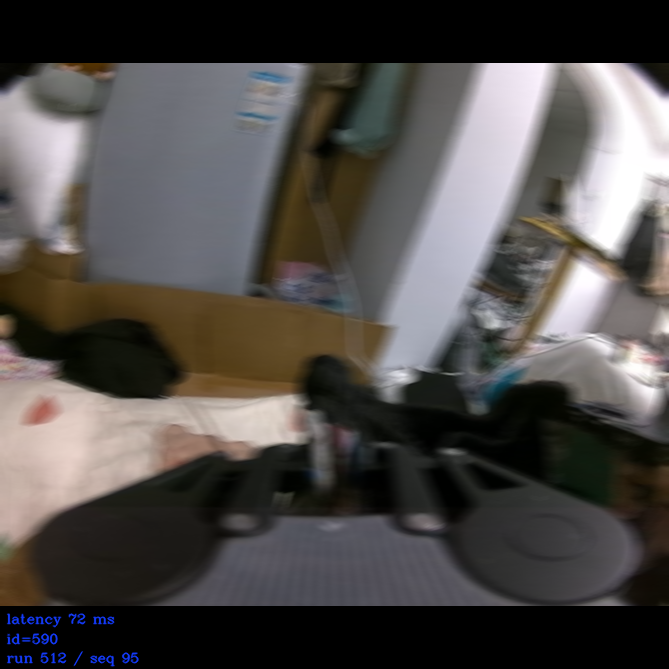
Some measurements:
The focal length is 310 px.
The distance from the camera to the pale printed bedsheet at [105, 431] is 458 millimetres.
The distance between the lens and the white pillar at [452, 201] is 591 millimetres.
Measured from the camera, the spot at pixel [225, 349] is 706 millimetres away.
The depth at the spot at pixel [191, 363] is 711 millimetres.
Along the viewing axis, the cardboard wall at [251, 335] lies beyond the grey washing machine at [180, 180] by 181 millimetres.
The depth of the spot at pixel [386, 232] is 742 millimetres.
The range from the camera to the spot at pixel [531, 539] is 46 millimetres.
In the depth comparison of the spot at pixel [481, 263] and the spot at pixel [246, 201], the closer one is the spot at pixel [246, 201].
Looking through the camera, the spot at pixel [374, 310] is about 779 millimetres away.
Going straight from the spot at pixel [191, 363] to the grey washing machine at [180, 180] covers 434 millimetres.
